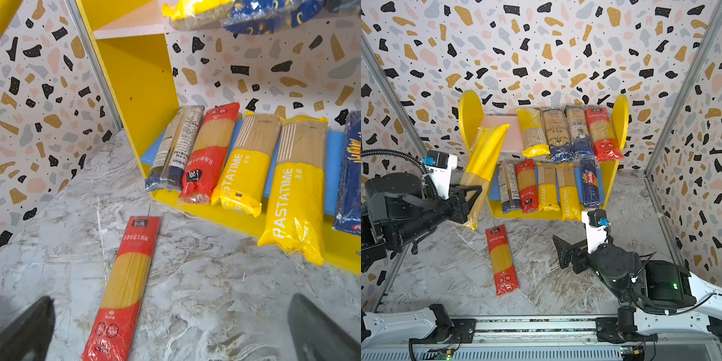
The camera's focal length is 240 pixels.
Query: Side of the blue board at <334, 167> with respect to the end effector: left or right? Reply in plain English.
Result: Compared with the jaws, the blue board at <334, 167> is off to the right.
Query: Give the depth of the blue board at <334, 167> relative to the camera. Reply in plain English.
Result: The blue board at <334, 167> has a depth from the camera of 41.9 cm.
